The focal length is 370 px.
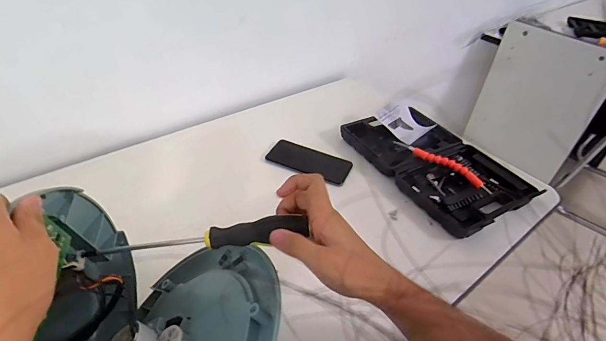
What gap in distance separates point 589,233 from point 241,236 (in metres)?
1.642

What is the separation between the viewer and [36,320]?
217mm

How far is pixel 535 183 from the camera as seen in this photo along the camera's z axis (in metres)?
0.671

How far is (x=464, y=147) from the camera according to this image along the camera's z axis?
74.5 centimetres

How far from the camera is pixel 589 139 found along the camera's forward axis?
1548mm

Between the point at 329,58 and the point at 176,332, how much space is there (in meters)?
0.993

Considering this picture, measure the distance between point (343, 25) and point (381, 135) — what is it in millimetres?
504

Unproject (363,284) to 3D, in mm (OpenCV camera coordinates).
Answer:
(57, 108, 348)

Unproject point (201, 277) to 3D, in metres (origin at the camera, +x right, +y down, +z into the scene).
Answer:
(-0.117, 0.123, 0.425)

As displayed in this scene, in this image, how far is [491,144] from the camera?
63.49 inches

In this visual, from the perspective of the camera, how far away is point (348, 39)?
1.163 m

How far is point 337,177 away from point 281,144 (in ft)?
0.467

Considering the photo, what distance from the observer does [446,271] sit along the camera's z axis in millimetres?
592

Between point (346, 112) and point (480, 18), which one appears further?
point (480, 18)

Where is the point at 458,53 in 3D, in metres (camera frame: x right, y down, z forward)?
(0.528, -0.397, 1.255)

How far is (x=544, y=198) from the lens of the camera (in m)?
0.643

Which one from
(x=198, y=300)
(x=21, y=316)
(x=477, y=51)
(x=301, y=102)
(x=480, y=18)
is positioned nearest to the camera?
(x=21, y=316)

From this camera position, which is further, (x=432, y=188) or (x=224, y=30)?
(x=224, y=30)

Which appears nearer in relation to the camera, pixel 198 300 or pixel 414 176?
pixel 198 300

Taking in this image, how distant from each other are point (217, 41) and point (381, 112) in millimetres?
577

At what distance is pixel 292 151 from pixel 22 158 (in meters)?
0.767

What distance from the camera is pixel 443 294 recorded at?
60.0 cm

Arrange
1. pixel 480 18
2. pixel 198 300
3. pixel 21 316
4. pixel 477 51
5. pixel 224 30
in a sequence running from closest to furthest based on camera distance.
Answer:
pixel 21 316 < pixel 198 300 < pixel 224 30 < pixel 480 18 < pixel 477 51
